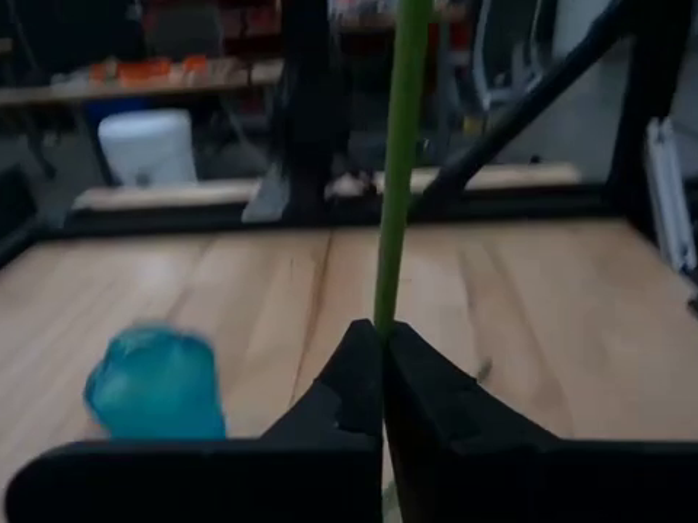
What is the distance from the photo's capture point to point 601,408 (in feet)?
0.99

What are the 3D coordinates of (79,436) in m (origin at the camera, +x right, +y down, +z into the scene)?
(-0.186, 0.121, 0.319)

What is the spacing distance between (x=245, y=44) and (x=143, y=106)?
93.8 cm

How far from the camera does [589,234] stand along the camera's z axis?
50.3 cm

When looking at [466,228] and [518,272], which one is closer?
[518,272]

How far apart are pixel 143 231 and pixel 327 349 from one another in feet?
1.12

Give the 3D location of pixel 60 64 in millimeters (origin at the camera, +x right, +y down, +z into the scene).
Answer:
(-2238, -1527, 3609)

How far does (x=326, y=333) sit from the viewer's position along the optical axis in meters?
0.40

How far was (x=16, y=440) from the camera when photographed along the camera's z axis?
0.32 metres

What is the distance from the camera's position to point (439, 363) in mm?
82

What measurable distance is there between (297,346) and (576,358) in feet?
0.70

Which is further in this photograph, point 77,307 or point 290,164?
point 290,164

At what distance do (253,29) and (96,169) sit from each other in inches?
60.72

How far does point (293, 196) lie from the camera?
0.56m

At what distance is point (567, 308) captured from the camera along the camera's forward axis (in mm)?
397

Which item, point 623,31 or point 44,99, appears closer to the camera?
point 623,31

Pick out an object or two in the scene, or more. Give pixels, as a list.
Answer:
- thin green stem [388, 218]

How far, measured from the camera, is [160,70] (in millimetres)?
2644
